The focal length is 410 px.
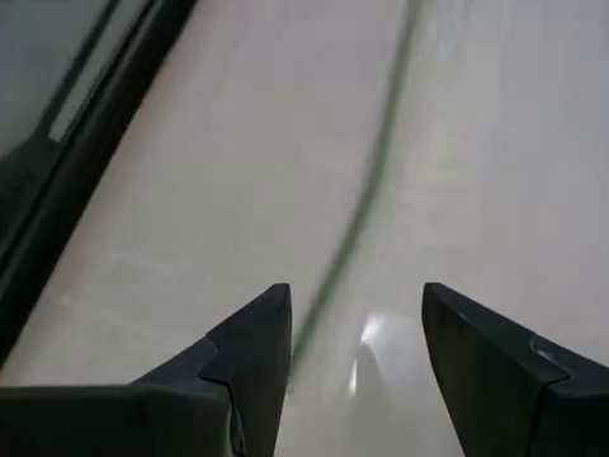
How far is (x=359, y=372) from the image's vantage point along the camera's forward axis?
0.558 feet

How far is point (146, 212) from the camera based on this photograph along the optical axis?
23.5 centimetres

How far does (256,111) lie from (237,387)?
0.658ft

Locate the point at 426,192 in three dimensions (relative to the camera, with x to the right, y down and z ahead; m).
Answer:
(0.057, -0.017, 0.191)

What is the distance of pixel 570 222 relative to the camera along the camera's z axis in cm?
16.7

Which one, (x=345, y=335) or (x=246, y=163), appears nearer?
(x=345, y=335)

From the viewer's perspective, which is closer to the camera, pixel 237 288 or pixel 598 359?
pixel 598 359

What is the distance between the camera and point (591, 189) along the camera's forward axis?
0.17 meters

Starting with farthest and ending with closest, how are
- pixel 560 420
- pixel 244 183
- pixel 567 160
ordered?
1. pixel 244 183
2. pixel 567 160
3. pixel 560 420

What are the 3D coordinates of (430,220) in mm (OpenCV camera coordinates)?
(58, -4, 186)

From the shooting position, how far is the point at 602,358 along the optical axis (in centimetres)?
14.6

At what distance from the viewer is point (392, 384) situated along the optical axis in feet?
0.54

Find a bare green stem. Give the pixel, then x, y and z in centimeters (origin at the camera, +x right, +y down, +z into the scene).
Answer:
(372, 191), at (3.3, -1.8, 19.9)

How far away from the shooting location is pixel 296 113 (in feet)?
0.76

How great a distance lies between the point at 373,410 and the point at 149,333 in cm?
11.5

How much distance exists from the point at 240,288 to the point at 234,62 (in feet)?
0.48

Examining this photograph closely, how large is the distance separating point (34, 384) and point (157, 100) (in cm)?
17.6

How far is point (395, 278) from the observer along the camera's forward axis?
181 mm
